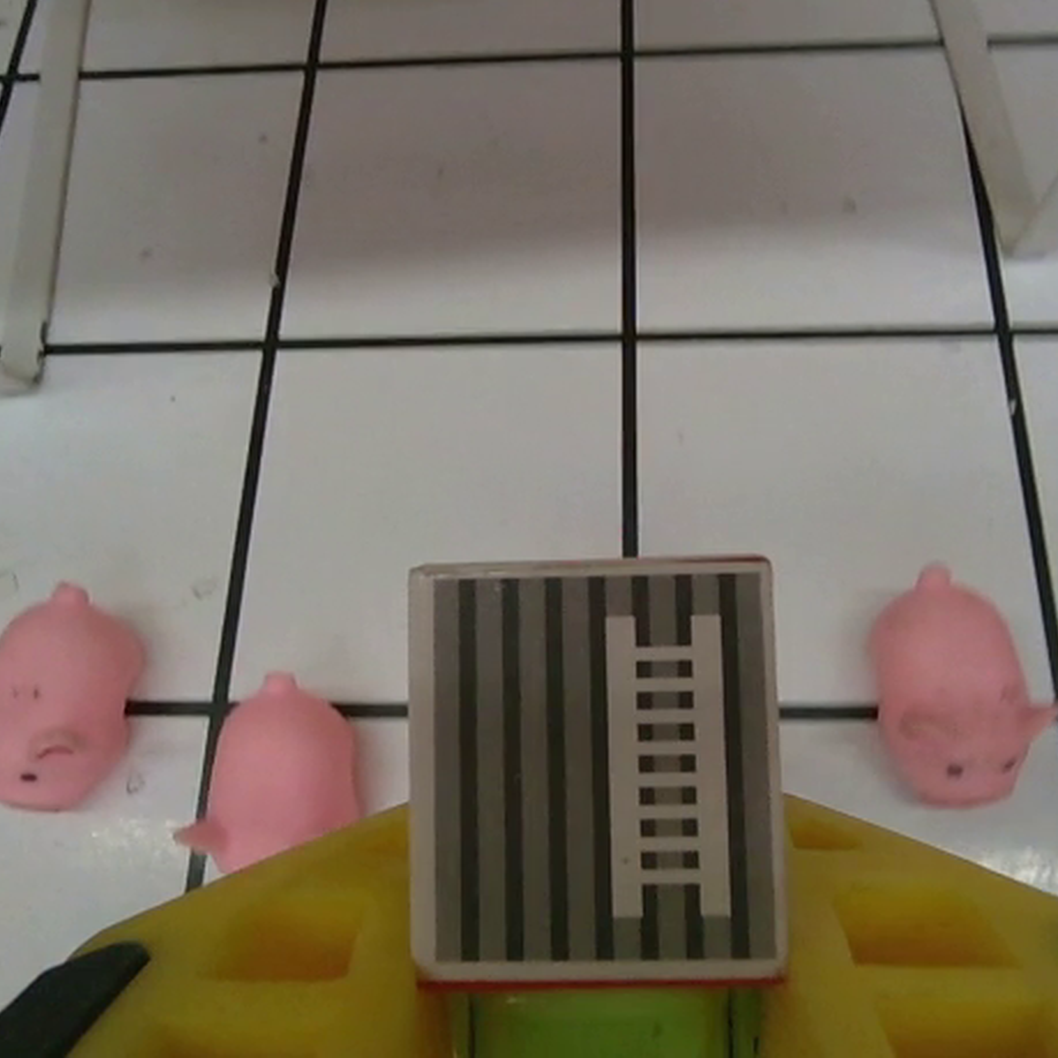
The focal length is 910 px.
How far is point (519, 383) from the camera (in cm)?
24.5
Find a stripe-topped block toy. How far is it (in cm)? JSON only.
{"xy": [598, 826], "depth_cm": 6.1}
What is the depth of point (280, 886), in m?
0.072
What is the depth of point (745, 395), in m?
0.240
